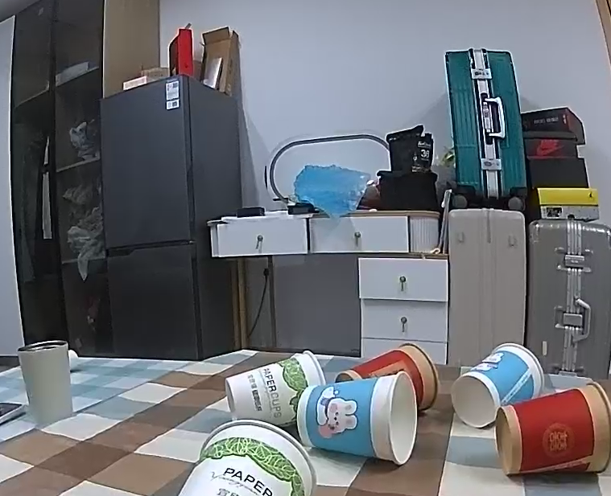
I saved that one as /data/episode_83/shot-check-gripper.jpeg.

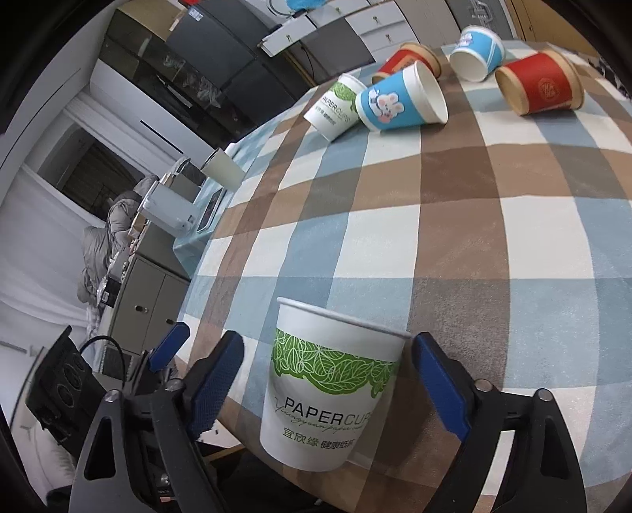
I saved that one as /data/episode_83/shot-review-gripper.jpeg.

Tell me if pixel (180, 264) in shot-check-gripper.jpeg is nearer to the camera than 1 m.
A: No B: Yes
A

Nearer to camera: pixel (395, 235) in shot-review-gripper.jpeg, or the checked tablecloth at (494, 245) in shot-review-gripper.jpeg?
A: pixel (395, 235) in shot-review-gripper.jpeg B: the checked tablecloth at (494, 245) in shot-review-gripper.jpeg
B

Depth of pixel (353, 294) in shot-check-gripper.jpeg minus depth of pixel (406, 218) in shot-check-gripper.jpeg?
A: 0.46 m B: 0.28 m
A

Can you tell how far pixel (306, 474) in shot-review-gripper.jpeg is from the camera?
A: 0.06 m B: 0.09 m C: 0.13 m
C

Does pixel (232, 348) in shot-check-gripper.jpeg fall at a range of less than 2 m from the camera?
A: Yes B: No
B

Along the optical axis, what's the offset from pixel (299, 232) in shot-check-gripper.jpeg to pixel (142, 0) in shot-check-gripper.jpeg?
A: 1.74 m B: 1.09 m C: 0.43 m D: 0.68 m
D

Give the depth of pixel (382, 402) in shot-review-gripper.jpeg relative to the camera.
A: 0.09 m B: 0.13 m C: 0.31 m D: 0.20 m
B

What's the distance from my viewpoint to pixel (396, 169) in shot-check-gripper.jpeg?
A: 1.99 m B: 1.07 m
A

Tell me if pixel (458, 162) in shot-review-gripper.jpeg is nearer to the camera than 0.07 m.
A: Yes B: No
B

